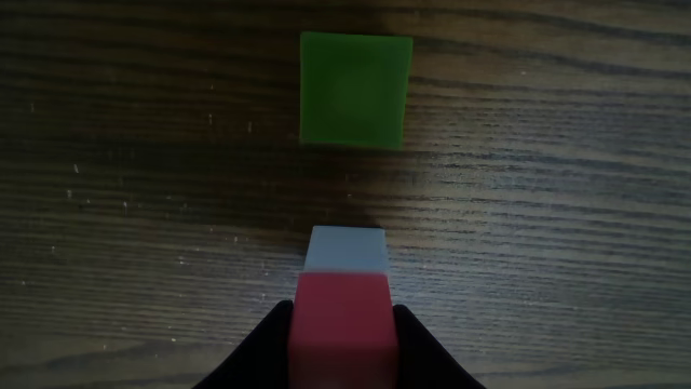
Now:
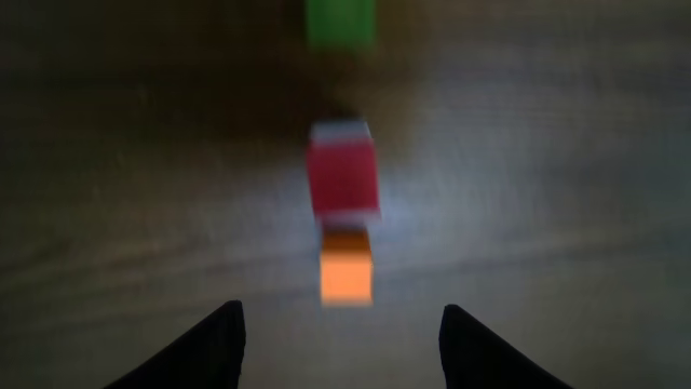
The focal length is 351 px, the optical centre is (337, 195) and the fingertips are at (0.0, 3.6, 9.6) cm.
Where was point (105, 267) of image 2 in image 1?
[43, 366]
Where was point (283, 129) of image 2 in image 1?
[280, 225]
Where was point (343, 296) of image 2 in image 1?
out of view
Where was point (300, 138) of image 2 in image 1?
[303, 236]
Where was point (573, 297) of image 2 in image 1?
out of view
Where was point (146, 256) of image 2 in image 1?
[90, 356]
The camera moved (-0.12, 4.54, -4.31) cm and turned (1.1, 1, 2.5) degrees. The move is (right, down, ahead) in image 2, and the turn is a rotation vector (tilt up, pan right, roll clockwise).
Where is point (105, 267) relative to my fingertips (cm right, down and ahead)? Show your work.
In image 1: (43, 366)
Lens distortion: small
With the camera's turn undone = (43, 366) rotated by (-1.1, -1, -2.5) degrees = (38, 390)
Shift in y = 390 - 267 = 123 px
Pixels from centre = 390 - 195 = 195 px
Depth = (focal length * move down - pixels from centre * move ahead) / shift = (351 * 4.54 - 195 * (-4.31)) / 123 = (1593.54 - (-840.45)) / 123 = 2433.99 / 123 = 19.8 cm
Right of the camera: about -13.3 cm
Down from the camera: about 4.1 cm
From the fingertips = (right, down, depth) - fingertips = (-13.3, 4.1, 19.8) - (0.0, 3.6, 9.6) = (-13.3, 0.5, 10.2) cm
Between the fingers? no
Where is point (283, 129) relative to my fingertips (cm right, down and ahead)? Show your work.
In image 1: (280, 225)
Lens distortion: small
With the camera's turn undone = (280, 225) rotated by (-1.1, -1, -2.5) degrees = (275, 235)
Shift in y = 235 - 129 = 106 px
Pixels from centre = 235 - 195 = 40 px
Depth = (focal length * move down - pixels from centre * move ahead) / shift = (351 * 4.54 - 40 * (-4.31)) / 106 = (1593.54 - (-172.4)) / 106 = 1765.94 / 106 = 16.7 cm
Right of the camera = (x - centre x) * depth / focal length = (283 - 337) * 16.7 / 351 = -2.6 cm
Down from the camera = (y - centre y) * depth / focal length = (129 - 195) * 16.7 / 351 = -3.1 cm
From the fingertips = (right, down, depth) - fingertips = (-2.6, -3.1, 16.7) - (0.0, 3.6, 9.6) = (-2.6, -6.7, 7.1) cm
Between the fingers? no
